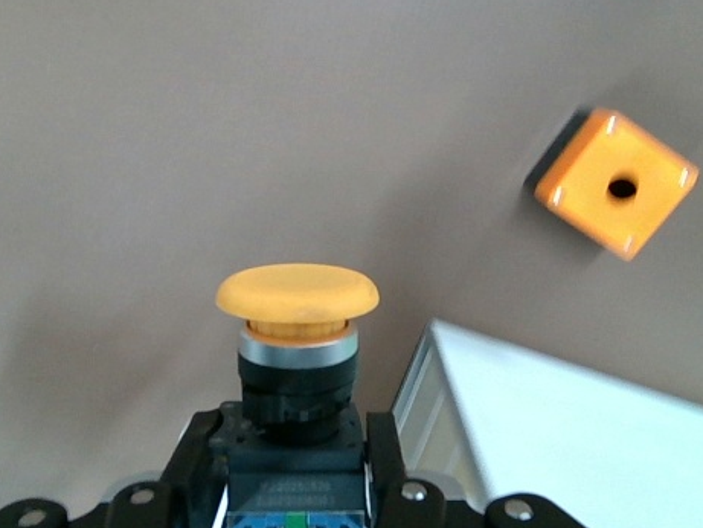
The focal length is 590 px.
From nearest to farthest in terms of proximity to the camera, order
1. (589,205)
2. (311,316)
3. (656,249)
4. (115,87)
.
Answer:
(311,316) → (589,205) → (115,87) → (656,249)

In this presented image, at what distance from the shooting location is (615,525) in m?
0.32

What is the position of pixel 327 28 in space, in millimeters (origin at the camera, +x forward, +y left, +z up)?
(437, 19, 179)

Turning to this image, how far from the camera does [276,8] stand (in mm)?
432

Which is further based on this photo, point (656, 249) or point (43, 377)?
point (43, 377)

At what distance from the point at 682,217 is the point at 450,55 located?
0.23 metres

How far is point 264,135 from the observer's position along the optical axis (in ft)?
1.53

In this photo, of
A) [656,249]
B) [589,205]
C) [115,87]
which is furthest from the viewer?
[656,249]

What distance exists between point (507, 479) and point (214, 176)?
1.020 ft

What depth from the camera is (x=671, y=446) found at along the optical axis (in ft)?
1.45

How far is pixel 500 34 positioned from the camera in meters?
0.44

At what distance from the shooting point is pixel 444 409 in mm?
417

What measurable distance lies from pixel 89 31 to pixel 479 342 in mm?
402

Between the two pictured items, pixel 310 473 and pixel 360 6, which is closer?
pixel 310 473

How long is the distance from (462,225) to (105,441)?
0.39 meters

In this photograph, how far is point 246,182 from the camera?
479mm

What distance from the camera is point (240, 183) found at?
0.48 m

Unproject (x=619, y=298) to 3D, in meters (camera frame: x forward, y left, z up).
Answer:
(0.511, -0.228, -0.029)

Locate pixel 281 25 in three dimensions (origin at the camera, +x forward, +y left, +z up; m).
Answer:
(0.436, 0.053, 0.182)

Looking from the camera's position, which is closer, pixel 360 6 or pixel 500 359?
pixel 360 6

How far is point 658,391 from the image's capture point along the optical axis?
54.3cm

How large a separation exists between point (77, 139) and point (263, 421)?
0.40 metres

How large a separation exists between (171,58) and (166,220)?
13.2 cm
